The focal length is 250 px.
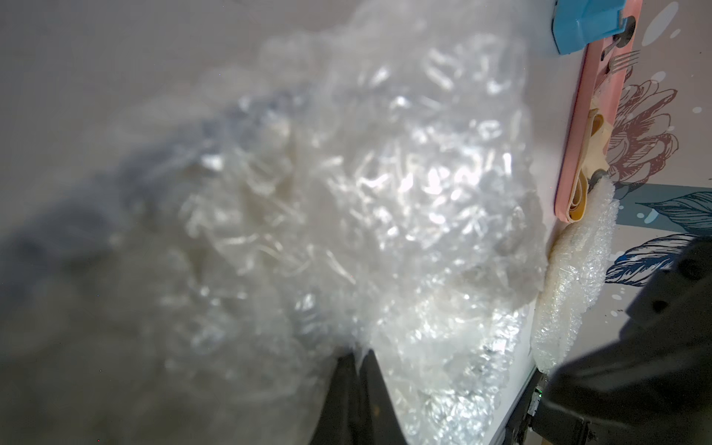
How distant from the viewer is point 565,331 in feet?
1.164

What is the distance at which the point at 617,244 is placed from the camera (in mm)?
560

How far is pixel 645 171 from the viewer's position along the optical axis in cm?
51.7

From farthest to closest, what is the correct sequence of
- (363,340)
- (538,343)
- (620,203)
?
(620,203) > (538,343) > (363,340)

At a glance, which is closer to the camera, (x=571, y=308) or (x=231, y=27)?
(x=231, y=27)

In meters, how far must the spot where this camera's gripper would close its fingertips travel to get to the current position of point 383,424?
0.035

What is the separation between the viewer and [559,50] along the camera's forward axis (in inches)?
9.05

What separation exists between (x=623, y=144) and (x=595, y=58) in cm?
38.3

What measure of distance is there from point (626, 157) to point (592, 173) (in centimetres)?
20.2

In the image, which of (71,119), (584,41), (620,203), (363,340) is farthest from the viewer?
(620,203)

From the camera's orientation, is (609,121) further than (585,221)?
Yes

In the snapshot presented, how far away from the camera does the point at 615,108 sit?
18.36 inches

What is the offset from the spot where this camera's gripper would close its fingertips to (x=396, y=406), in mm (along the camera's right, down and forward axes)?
(20, 35, 26)

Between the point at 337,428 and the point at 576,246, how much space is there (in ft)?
1.344

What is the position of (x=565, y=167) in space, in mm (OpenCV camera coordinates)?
(267, -61, 315)

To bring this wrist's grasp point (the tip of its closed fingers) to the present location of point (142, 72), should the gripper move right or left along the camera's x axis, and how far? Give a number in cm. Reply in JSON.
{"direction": "left", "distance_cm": 4.0}

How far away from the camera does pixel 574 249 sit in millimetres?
335

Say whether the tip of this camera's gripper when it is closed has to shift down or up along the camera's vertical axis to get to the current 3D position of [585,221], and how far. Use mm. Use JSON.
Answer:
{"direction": "up", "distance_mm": 47}

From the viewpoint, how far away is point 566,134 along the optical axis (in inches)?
11.96

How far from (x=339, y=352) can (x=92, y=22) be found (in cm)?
10.1

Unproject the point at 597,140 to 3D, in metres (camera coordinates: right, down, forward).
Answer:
(0.340, -0.102, 0.348)

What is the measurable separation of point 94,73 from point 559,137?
0.371 m

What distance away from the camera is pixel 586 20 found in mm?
202

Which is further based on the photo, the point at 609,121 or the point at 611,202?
the point at 609,121

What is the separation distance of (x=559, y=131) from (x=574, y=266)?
0.570 feet

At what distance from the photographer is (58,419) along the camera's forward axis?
0.179 feet

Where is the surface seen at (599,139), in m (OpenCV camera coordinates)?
(0.342, -0.104, 0.348)
